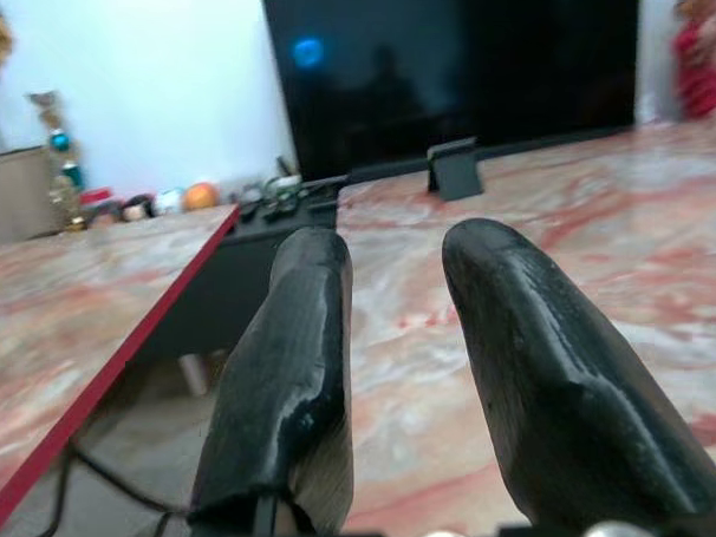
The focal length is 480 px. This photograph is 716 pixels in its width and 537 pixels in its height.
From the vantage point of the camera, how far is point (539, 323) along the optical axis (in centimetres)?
6.4

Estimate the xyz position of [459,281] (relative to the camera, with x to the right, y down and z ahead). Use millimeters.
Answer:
(20, 3, 97)

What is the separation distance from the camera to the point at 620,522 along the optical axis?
62 millimetres

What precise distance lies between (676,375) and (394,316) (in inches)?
8.15

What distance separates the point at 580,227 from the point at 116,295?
56.6 cm

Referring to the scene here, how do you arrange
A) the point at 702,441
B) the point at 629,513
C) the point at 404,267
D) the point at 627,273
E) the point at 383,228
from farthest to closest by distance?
the point at 383,228 > the point at 404,267 > the point at 627,273 > the point at 702,441 > the point at 629,513

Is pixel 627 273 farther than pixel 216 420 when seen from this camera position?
Yes

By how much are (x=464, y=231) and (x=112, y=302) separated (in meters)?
0.570

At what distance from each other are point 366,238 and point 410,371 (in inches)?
12.76

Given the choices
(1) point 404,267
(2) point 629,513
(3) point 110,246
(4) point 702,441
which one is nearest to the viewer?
(2) point 629,513

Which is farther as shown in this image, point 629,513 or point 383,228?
point 383,228

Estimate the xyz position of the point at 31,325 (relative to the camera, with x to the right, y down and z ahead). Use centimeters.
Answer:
(-37.9, 6.6, 53.9)

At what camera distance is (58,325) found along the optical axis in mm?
526

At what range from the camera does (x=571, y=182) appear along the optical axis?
73.1 cm

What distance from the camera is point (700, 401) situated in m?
0.264

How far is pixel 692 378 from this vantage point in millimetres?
282

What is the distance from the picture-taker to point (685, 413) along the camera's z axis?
25.7 centimetres

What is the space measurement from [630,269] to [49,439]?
0.495m

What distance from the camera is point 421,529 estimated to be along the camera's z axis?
21.9cm

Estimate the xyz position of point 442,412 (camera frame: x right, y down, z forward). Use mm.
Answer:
(50, 88, 290)

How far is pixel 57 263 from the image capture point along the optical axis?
77.7cm

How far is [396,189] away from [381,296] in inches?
18.09

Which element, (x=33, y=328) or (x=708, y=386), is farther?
(x=33, y=328)
